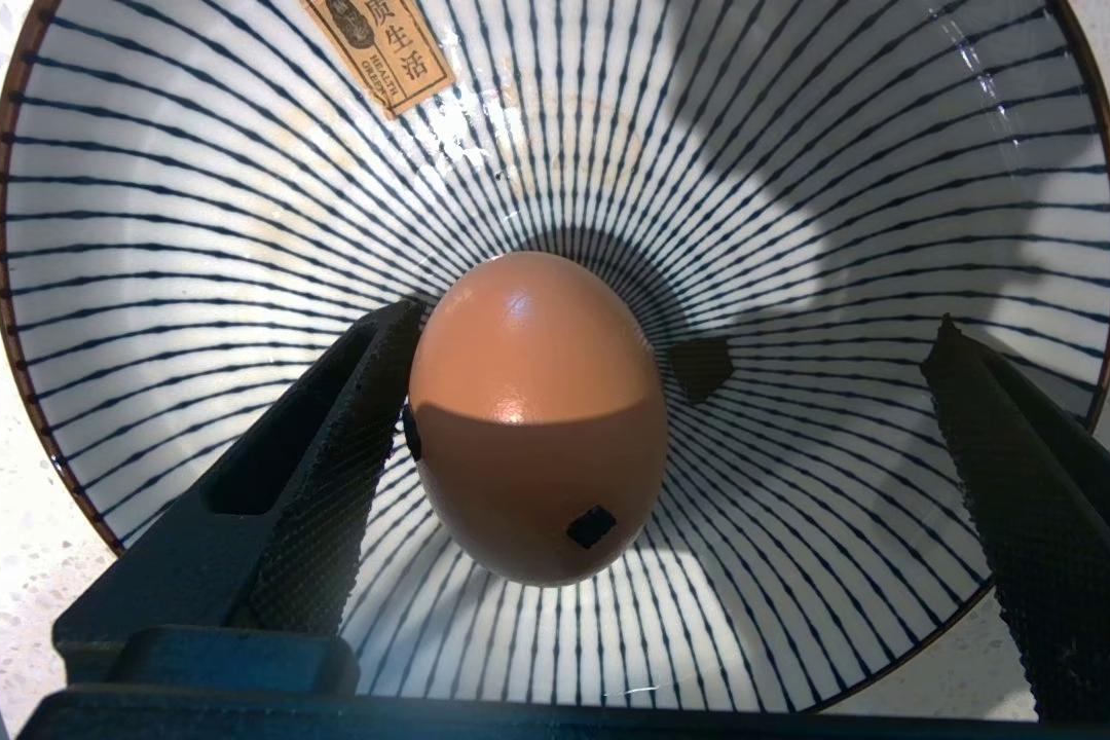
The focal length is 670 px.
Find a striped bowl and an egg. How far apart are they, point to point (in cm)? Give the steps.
Striped bowl: at (210, 207), depth ≈ 11.7 cm
Egg: at (538, 416), depth ≈ 9.4 cm
Difference in the image plane ≈ 7.1 cm
Depth difference = 11.7 − 9.4 = 2.3 cm
Total distance = √(difference in the image plane² + depth difference²) = √(7.1² + 2.3²) = 7.5 cm
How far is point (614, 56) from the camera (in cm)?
11.3
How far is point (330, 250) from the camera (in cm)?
12.6
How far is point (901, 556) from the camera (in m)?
0.14
